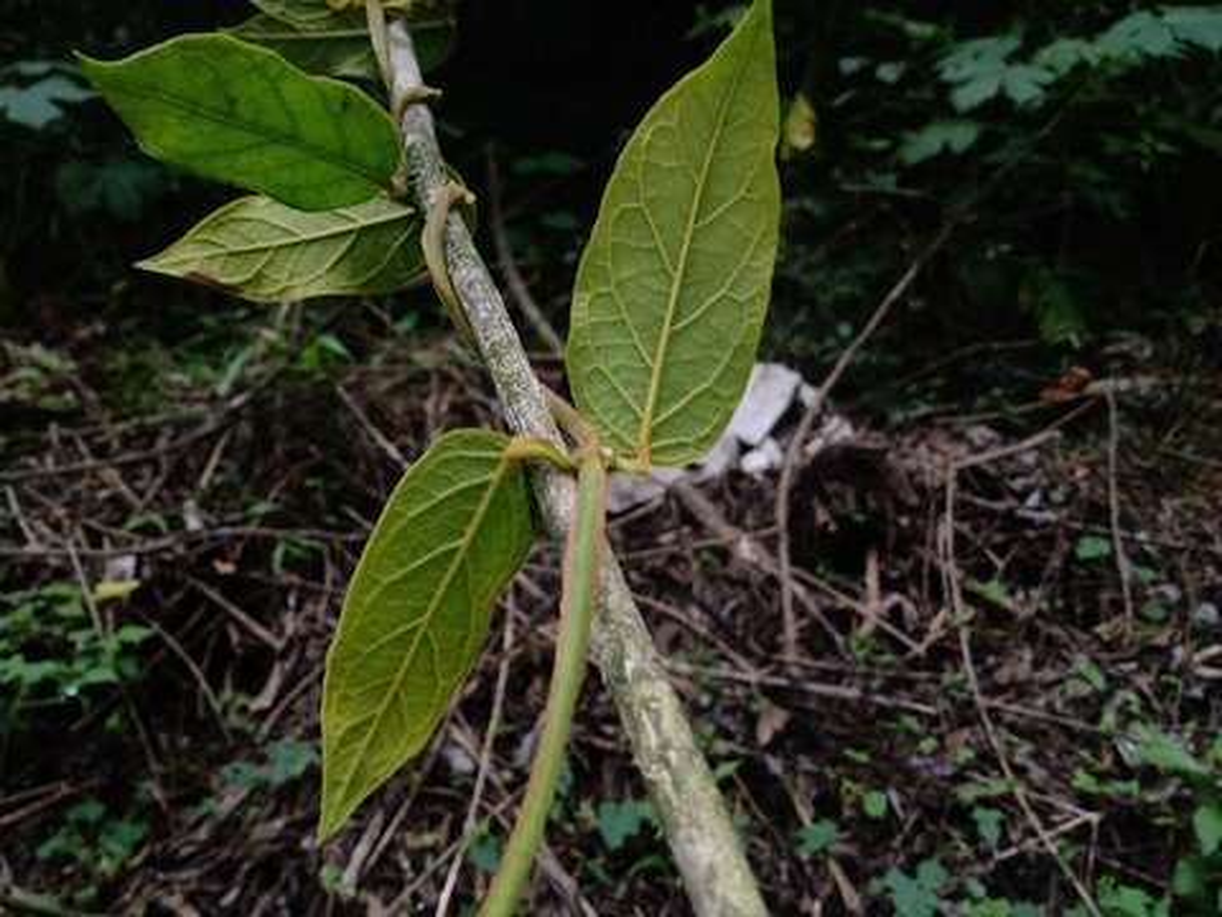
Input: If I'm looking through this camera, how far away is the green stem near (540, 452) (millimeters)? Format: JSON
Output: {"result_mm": 346}
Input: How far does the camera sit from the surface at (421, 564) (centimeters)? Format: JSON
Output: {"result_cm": 35.3}
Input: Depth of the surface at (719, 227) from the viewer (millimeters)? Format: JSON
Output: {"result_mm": 363}
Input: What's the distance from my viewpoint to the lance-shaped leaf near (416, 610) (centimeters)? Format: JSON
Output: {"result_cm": 35.5}
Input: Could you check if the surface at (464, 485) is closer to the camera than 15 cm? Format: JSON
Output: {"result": false}
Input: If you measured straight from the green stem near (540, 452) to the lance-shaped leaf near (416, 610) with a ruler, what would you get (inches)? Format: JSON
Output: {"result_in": 2.1}
